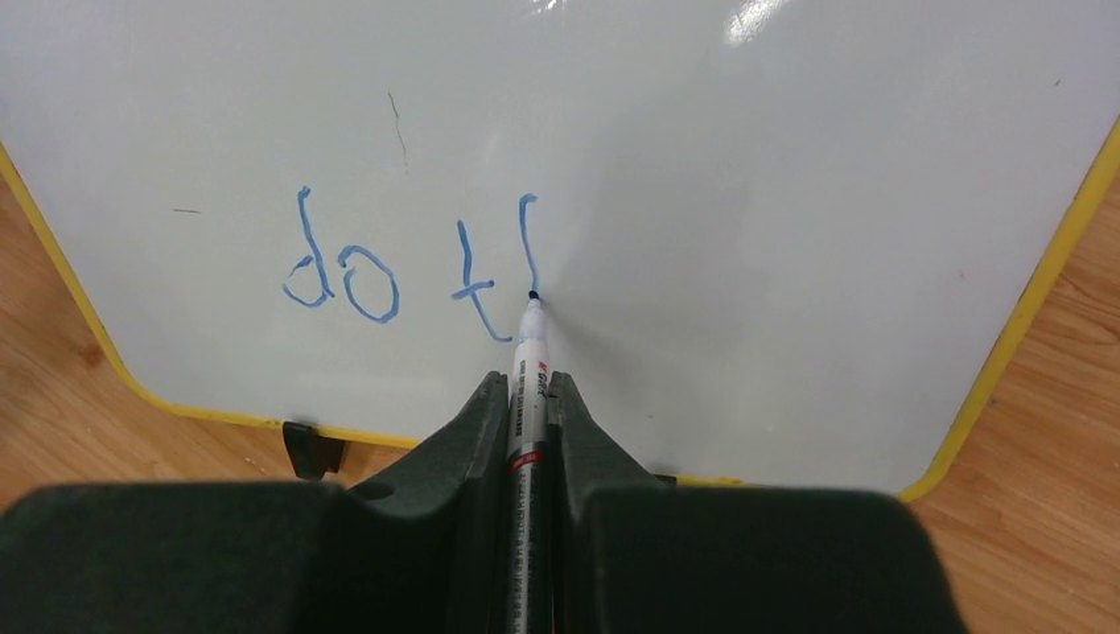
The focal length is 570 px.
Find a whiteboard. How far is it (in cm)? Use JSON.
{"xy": [799, 164], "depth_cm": 15.2}
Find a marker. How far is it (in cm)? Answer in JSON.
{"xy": [526, 562], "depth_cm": 8.9}
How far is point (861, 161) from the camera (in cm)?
14.9
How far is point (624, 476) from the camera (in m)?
0.082
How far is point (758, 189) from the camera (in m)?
0.158
